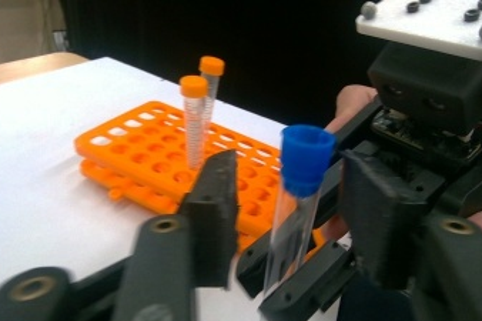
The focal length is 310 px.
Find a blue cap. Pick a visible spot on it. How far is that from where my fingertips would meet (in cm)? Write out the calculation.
Where the fingertips would meet: pixel (285, 176), depth ≈ 11.2 cm
Blue cap: pixel (298, 167), depth ≈ 8.6 cm
Forward = object depth − fingertip depth = 8.6 − 11.2 = -2.6 cm
Right of the fingertips ≈ 0.1 cm
Down from the fingertips ≈ -0.3 cm
Total distance = √(forward² + right² + down²) = √((-2.6)² + 0.1² + (-0.3)²) = 2.6 cm
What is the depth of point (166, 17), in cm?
119.1
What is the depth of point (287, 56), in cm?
101.4
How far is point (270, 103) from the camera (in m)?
1.11
